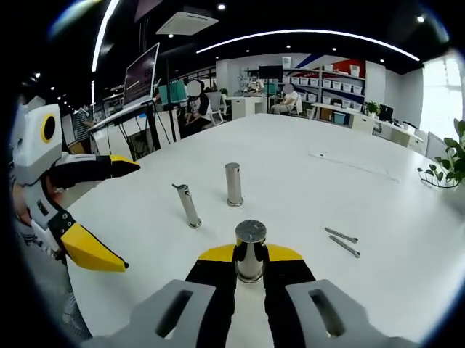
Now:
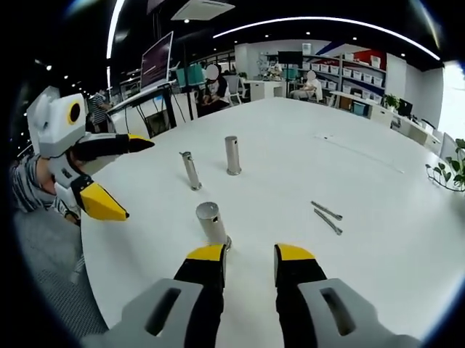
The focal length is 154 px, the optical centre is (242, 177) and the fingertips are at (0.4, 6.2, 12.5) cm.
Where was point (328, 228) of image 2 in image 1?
[347, 253]
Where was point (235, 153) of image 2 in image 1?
[237, 182]
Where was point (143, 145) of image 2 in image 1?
[127, 168]
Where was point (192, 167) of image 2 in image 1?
[190, 202]
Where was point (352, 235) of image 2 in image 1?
[369, 257]
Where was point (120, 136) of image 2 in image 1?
[102, 158]
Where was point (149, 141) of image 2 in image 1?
[133, 164]
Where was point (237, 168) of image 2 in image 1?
[239, 198]
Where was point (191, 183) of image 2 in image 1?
[189, 220]
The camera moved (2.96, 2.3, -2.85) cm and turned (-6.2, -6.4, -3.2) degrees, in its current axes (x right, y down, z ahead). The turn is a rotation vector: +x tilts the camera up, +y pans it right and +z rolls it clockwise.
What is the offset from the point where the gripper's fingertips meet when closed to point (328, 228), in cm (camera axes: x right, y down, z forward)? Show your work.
Same point in image 1: (347, 253)
Lens distortion: too large to triangulate
Depth by eye ≈ 16.5 cm
Right of the camera ≈ 10.9 cm
Down from the camera ≈ 6.6 cm
Offset = (right, down, depth) - fingertips = (10.9, 6.6, 16.5) - (0.4, 6.2, 12.5) = (10.5, 0.4, 4.0) cm
Between the fingers? no
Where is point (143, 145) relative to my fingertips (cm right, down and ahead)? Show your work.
Same point in image 1: (127, 168)
Lens distortion: too large to triangulate
Depth by eye ≈ 19.5 cm
Right of the camera ≈ -15.0 cm
Down from the camera ≈ -4.8 cm
Offset = (right, down, depth) - fingertips = (-15.0, -4.8, 19.5) - (0.4, 6.2, 12.5) = (-15.4, -11.0, 7.0) cm
Between the fingers? no
